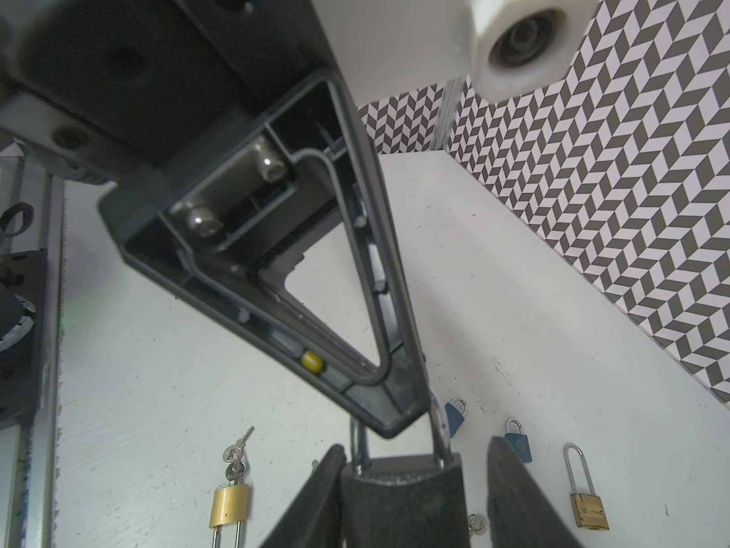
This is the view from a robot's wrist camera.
Is the dark padlock at <404, 492> or is the spot at <647, 508> the farther one from the camera?
spot at <647, 508>
Where along the depth axis is the spot at <517, 60>, counting from the camera? Measure in mm. Number only.
95
I'd like the distance from the camera to the spot at <177, 472>. Measure in mm. Number only.
271
From the viewpoint of this shot, is the spot at <235, 422> under 500 mm away?
Yes.
